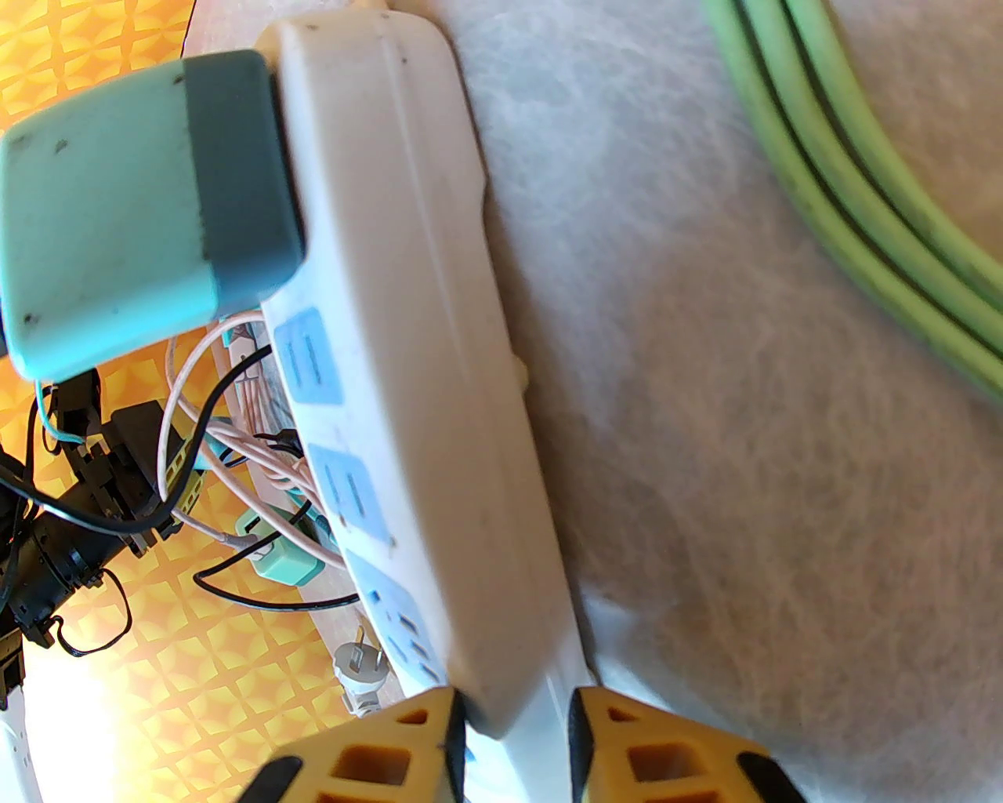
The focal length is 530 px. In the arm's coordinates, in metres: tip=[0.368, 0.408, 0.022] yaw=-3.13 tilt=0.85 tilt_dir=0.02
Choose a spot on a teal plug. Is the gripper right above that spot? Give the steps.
Teal plug: pixel (141, 204)
Spot straight below the gripper: (514, 690)
Error right in the picture: about -0.029 m
Error up in the picture: about 0.087 m
Picture right, in the arm's axes = (cos(yaw), sin(yaw)) = (cos(-3.13), sin(-3.13)) = (-1.000, -0.012)
Picture up, in the arm's axes = (-sin(yaw), cos(yaw)) = (0.012, -1.000)
Move = error right * picture right + error up * picture up = -0.029 * (-1.000, -0.012) + 0.087 * (0.012, -1.000) = (0.030, -0.087) m
Goal = tip + move = (0.368, 0.408) + (0.030, -0.087) = (0.398, 0.321) m
Length of the move = sqrt(0.030^2 + (-0.087)^2) = 0.092 m
Lined up (within 0.02 m)? 0.092 >= 0.02, so no
